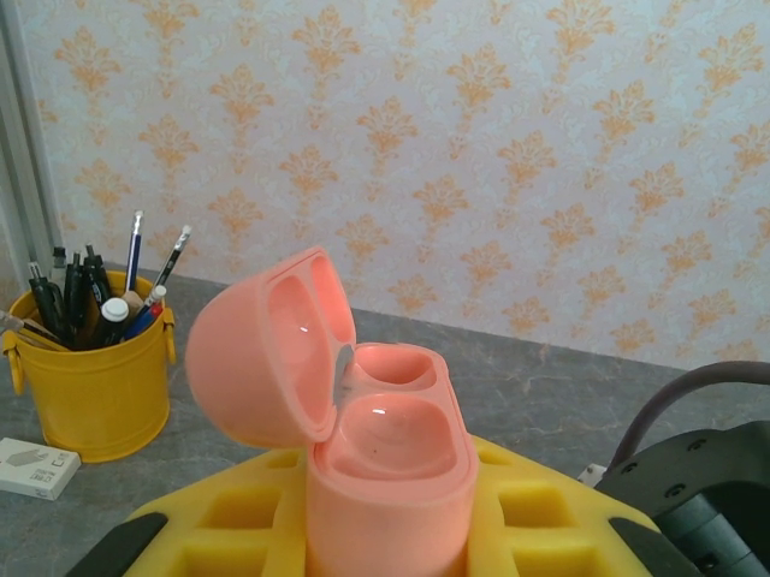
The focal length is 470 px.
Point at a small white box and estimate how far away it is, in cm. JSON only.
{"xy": [36, 467], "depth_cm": 33.5}
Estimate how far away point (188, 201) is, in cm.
51.4
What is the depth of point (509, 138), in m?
0.46
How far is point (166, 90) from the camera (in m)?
0.45
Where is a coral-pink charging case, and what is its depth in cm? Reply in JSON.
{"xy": [385, 462], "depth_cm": 6.4}
